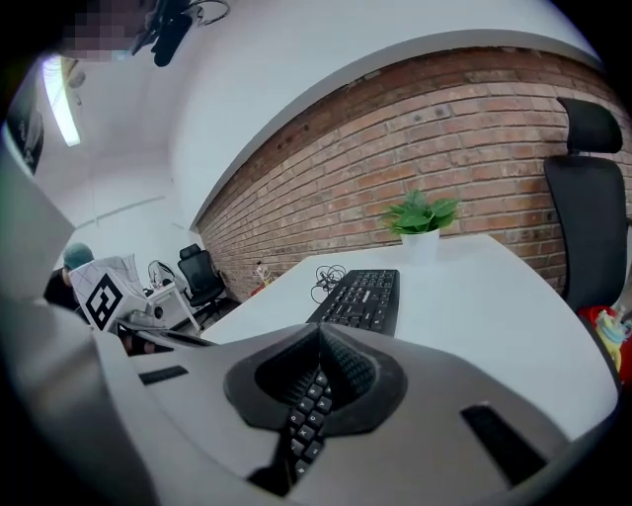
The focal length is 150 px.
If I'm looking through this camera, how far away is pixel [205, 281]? 196.9 cm.
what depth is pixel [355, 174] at 57.2 cm.
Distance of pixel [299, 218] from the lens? 82.4 cm.
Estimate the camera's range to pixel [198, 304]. 166.4 cm.
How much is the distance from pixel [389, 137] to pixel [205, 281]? 266.4 cm.
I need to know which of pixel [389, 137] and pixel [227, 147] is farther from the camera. Pixel [227, 147].
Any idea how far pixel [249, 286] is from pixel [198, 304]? 91.4 cm.
